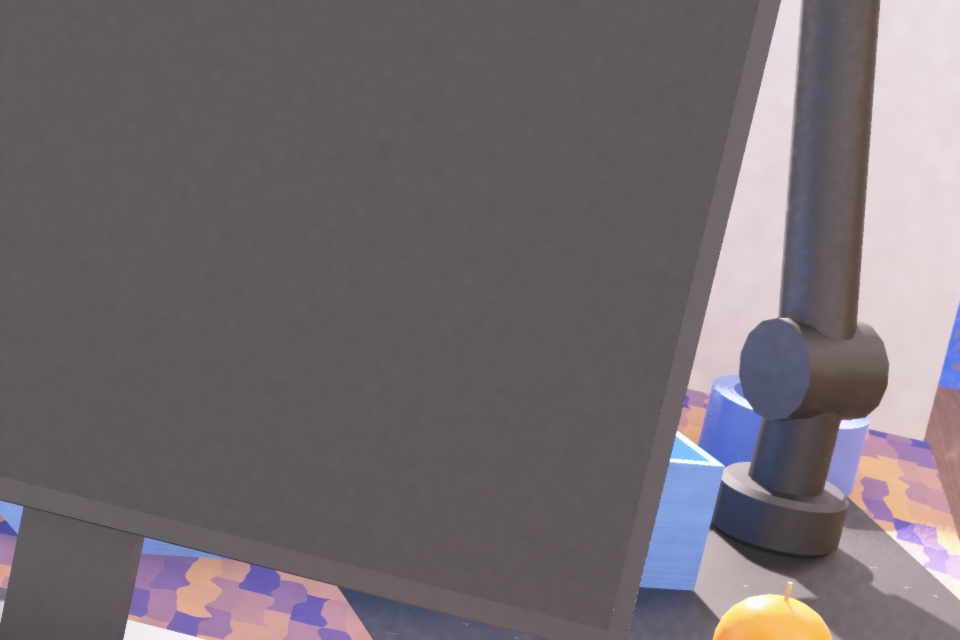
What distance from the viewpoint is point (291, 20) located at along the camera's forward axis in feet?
5.457

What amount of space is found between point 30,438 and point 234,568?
0.893 ft

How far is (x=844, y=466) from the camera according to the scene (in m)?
2.357

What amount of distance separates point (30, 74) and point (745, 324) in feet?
3.442

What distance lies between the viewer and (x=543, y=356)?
1.681 meters

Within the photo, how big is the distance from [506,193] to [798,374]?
554 mm

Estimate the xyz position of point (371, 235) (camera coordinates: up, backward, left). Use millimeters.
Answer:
(38, -1679, 49)

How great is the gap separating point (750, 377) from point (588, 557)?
0.536 m

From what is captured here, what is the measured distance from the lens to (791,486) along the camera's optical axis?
2216 millimetres

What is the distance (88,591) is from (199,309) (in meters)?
0.151

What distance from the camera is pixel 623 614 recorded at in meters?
1.702

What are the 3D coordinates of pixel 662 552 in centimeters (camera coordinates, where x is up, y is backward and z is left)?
(-13.1, -209.2, -10.3)

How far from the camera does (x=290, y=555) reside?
1717 mm

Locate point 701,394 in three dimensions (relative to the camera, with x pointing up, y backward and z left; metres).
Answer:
(-0.051, -2.547, -0.152)

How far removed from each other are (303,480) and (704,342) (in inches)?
38.53

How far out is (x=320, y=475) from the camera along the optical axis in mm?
1707

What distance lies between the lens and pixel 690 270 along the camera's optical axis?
65.49 inches

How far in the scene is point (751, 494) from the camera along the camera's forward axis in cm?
220.8
